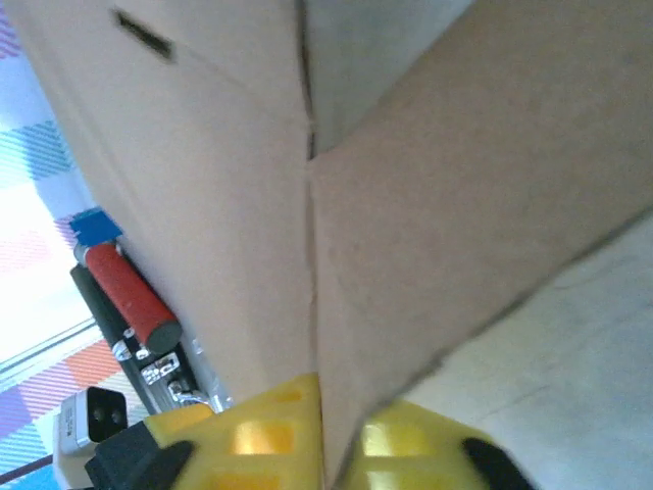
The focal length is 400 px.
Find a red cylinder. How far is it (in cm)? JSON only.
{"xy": [155, 324], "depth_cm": 39.3}
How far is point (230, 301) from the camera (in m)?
0.201
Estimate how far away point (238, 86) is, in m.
0.104
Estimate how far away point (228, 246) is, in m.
0.167
